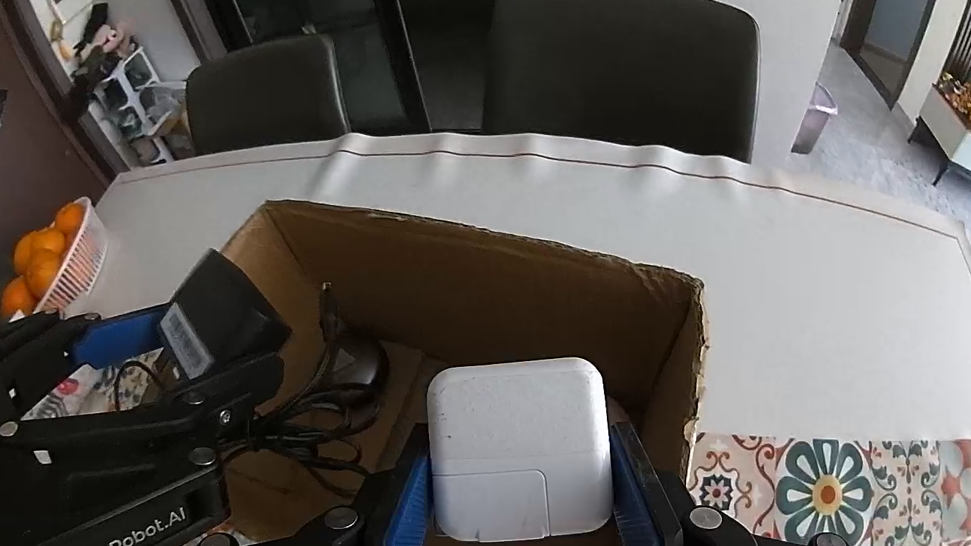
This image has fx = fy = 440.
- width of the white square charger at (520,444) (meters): 0.042
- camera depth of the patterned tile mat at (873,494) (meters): 0.238
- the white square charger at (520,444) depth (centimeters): 10.0
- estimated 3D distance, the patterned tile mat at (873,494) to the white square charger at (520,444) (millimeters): 322
